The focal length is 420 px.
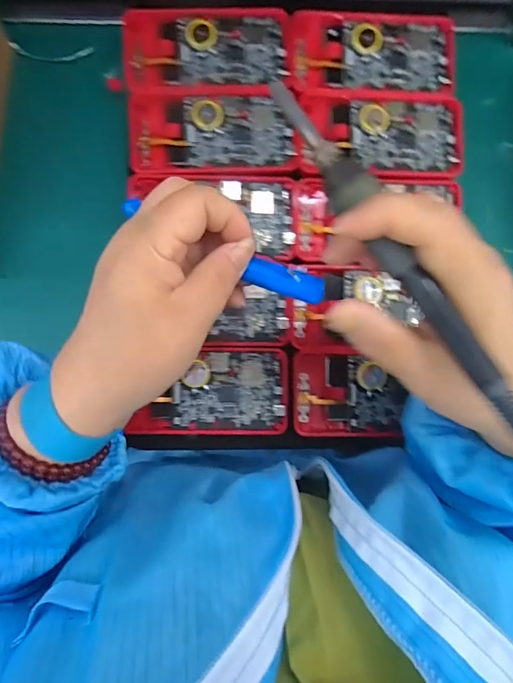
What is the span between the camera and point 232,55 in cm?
31.5

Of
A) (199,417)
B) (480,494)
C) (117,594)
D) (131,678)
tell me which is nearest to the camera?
(131,678)

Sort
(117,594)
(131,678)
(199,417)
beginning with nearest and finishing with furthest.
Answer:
(131,678), (117,594), (199,417)

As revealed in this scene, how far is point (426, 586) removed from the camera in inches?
6.66

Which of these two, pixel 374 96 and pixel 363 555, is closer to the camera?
pixel 363 555

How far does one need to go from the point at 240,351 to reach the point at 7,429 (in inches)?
6.17

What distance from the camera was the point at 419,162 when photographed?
31.9 cm

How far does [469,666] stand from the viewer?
0.488 feet

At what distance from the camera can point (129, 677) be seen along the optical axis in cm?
16.8

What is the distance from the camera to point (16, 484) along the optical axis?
187mm

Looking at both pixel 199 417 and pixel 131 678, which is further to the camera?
pixel 199 417

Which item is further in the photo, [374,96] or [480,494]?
[374,96]

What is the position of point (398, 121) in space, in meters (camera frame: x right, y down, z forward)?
(0.107, -0.167, 0.320)

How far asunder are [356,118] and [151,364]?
255 mm

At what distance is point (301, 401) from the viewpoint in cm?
31.0

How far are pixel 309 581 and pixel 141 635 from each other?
8.1cm

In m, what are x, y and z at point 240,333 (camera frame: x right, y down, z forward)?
(-0.012, -0.005, 0.306)

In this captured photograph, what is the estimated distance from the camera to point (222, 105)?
0.310 metres

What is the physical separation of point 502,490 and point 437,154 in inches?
9.51

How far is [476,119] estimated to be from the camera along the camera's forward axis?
1.152 feet

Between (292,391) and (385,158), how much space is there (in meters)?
0.189

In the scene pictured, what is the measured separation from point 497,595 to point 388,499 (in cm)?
6.2

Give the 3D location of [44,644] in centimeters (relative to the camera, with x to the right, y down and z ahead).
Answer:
(-9.6, 13.6, 18.5)
